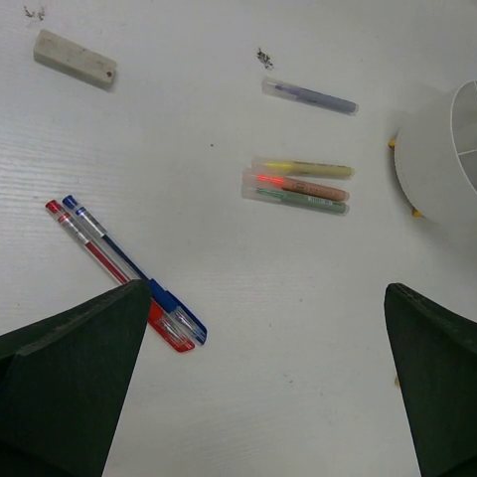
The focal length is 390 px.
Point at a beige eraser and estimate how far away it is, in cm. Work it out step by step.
Pixel: (74, 58)
Edges: (68, 75), (81, 46)
Size in pixels = √((81 - 68)² + (75 - 46)²) = 32 px
Physical size ≈ 2.4 cm
Distance from the camera = focal length · physical size / size in pixels = 390 · 2.4 / 32 = 29.2 cm
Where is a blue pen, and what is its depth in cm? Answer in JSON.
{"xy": [163, 296], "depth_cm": 29.5}
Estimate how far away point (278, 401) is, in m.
0.34
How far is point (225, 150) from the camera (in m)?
0.35
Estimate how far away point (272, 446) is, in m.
0.33
